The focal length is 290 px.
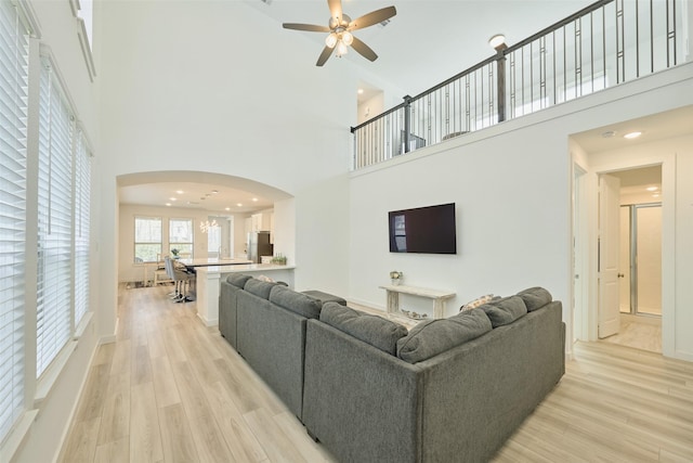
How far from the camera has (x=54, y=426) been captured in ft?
5.54

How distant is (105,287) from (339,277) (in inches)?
148

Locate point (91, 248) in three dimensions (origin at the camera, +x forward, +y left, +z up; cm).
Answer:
(317, 281, -19)

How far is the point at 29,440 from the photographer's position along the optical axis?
129 cm

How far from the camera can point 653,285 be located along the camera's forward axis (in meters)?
4.75

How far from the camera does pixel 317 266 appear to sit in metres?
5.74

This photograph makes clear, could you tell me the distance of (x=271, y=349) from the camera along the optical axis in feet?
8.15

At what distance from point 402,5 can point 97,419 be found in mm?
6559

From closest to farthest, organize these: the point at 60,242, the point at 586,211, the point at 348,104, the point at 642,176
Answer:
the point at 60,242 → the point at 586,211 → the point at 642,176 → the point at 348,104

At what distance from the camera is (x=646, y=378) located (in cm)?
274

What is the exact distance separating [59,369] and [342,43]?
12.7 feet

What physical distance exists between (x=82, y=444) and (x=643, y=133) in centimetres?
572

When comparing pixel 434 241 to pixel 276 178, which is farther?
pixel 276 178

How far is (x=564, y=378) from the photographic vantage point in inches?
110

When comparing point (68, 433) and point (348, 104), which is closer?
point (68, 433)

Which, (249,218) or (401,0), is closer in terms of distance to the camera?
(401,0)

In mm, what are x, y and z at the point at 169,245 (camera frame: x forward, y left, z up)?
(10031, 6186, -492)

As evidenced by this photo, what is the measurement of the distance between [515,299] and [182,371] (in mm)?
3198

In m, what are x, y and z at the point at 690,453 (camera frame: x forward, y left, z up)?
(1.81, -2.17, -1.40)

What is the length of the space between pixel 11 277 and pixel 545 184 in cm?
427

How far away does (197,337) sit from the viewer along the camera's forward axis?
389 cm

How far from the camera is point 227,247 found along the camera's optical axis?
1175 cm

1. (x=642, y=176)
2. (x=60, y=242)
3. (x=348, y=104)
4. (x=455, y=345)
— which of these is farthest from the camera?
(x=348, y=104)
